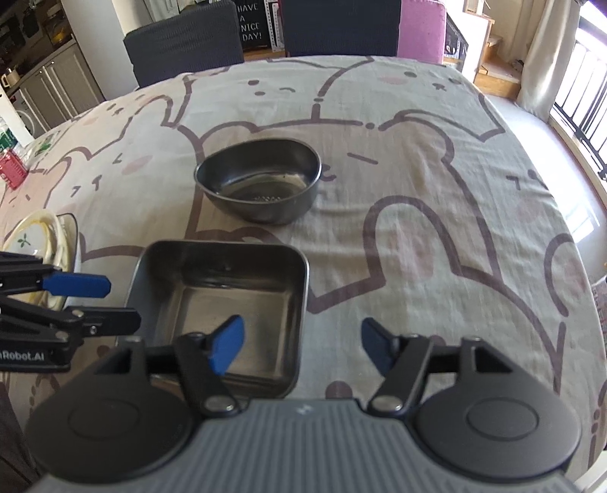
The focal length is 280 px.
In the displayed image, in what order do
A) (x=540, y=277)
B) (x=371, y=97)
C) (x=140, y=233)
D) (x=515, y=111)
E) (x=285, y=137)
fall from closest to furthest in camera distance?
(x=540, y=277) → (x=140, y=233) → (x=285, y=137) → (x=371, y=97) → (x=515, y=111)

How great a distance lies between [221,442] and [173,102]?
0.517 meters

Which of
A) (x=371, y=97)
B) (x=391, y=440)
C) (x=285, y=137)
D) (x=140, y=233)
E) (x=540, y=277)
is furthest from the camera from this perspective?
(x=371, y=97)

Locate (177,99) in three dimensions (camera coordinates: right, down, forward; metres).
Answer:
(-0.222, -0.278, 0.406)

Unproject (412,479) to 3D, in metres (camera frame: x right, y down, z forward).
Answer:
(0.019, 0.038, 0.035)

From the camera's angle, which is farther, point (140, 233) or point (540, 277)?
point (140, 233)

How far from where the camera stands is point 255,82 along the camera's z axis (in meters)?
0.404

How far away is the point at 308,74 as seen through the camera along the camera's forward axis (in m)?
0.404

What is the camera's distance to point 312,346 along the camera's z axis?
20.7 centimetres

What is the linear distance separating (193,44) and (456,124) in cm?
82.6

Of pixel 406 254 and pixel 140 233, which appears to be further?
pixel 140 233

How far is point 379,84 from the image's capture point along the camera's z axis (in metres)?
0.379

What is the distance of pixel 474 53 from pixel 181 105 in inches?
88.39

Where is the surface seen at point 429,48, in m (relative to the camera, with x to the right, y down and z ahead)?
(0.792, -1.321, 1.285)

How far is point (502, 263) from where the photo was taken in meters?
0.223

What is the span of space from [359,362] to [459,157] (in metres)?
0.266

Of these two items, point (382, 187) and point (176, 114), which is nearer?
point (382, 187)

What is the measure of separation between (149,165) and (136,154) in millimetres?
52

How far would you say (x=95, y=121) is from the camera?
0.432 m

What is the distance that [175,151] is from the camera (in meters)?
0.333

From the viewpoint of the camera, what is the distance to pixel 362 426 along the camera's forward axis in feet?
0.158

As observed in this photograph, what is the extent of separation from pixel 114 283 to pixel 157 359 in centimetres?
22.2

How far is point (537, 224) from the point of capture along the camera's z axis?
239 mm
